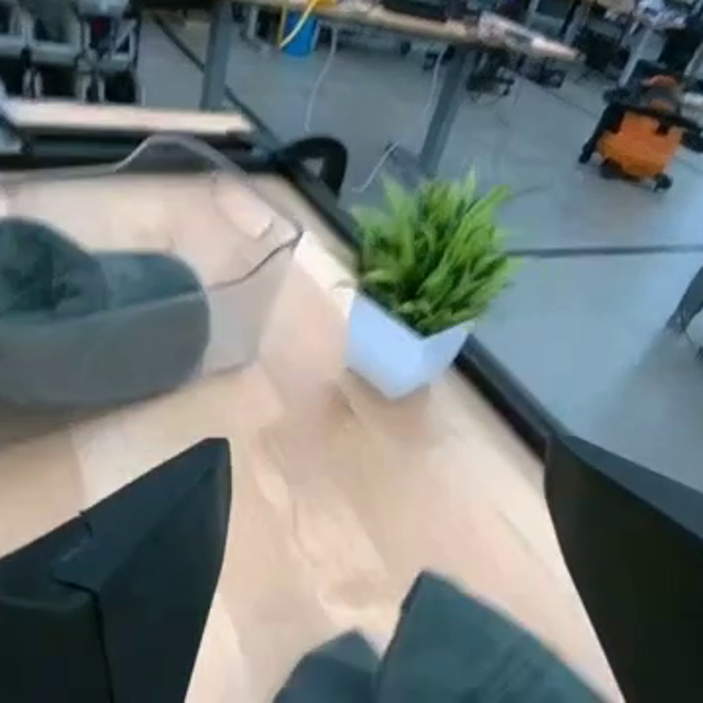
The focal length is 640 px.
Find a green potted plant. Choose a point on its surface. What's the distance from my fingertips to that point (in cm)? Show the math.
Where the fingertips would meet: at (384, 460), depth ≈ 10.9 cm
Green potted plant: at (434, 264), depth ≈ 41.0 cm
Ahead = object depth - fingertip depth = 41.0 - 10.9 = 30.1 cm
Right of the fingertips ≈ 6.2 cm
Down from the fingertips ≈ -7.5 cm
Total distance = √(ahead² + right² + down²) = √(30.1² + 6.2² + (-7.5)²) = 31.6 cm
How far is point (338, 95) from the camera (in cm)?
389.5
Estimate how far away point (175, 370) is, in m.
0.415
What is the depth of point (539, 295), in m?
2.548
